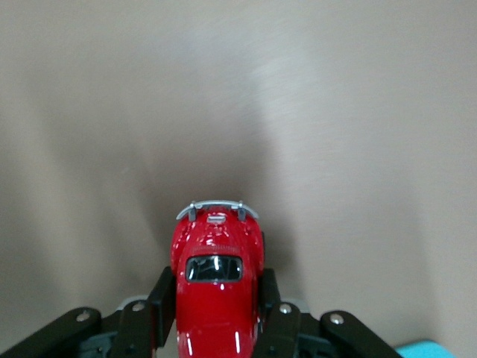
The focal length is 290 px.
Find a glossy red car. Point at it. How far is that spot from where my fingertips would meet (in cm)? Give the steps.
Where the fingertips would meet: at (221, 285), depth ≈ 16.4 cm
Glossy red car: at (218, 257), depth ≈ 12.3 cm
Forward = object depth − fingertip depth = 12.3 − 16.4 = -4.1 cm
Right of the fingertips ≈ 0.1 cm
Down from the fingertips ≈ -2.7 cm
Distance = √(forward² + right² + down²) = √((-4.1)² + 0.1² + (-2.7)²) = 4.9 cm
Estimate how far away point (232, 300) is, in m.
0.119
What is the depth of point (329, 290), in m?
0.180
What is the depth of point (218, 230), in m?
0.130
